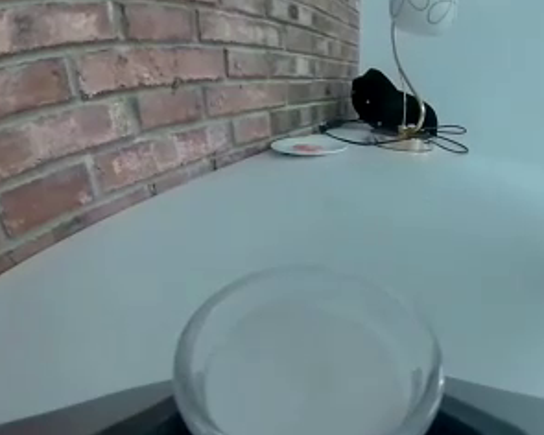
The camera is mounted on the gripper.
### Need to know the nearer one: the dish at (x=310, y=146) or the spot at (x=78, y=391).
The spot at (x=78, y=391).

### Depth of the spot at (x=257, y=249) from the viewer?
Approx. 24.5 cm.

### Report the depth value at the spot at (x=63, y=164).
Approx. 27.4 cm.

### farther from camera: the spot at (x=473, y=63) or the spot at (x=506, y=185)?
The spot at (x=473, y=63).

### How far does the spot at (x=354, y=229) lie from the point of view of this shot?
Approx. 26.6 cm.

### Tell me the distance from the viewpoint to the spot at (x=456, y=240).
Approx. 23.6 cm.

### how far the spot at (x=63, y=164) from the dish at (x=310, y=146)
Approx. 42.9 cm.

